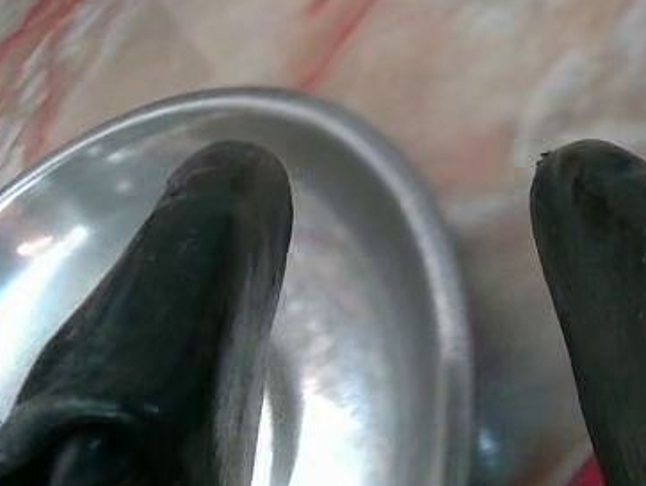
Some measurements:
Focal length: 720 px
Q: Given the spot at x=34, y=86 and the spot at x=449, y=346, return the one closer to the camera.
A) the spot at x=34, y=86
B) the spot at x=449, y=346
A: B
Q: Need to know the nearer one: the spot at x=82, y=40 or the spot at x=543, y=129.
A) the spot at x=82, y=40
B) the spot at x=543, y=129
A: B
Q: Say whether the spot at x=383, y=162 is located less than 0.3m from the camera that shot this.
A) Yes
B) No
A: A
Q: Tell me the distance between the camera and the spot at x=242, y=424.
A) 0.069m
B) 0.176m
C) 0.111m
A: A
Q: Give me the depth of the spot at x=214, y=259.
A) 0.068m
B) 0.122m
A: A
